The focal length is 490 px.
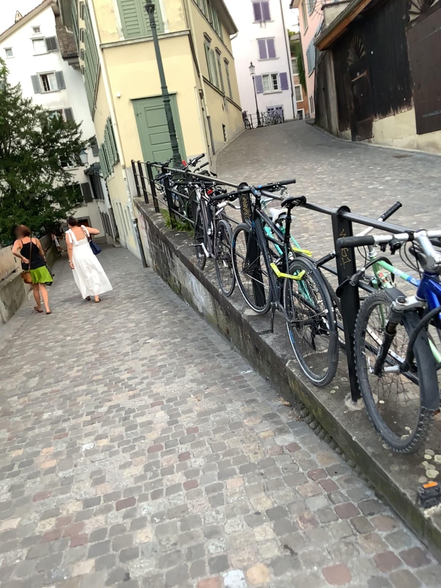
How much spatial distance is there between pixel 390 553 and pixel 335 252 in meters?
1.28

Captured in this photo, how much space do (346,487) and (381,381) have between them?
1.69ft

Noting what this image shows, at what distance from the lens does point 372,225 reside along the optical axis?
1748 millimetres

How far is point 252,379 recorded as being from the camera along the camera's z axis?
3.81 m

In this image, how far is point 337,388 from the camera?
2.50 m

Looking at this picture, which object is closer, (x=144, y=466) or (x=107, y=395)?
(x=144, y=466)

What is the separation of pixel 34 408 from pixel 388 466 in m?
3.05

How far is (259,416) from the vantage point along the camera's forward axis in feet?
10.3

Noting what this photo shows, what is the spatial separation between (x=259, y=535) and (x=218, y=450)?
78cm

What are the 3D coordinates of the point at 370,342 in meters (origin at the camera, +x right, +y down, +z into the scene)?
(0.69, 0.23, 2.25)

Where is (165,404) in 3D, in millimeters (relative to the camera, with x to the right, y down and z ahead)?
(-419, 838, 3637)

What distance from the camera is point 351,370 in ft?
7.75

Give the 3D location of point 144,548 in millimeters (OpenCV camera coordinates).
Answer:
(-333, 1116, 2113)

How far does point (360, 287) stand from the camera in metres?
2.26

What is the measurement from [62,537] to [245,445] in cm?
106

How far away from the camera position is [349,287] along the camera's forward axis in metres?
2.33

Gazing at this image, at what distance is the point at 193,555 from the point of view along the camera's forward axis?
2018 millimetres

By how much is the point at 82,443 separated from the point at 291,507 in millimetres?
1635

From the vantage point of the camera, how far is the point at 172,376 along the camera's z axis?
4.20m
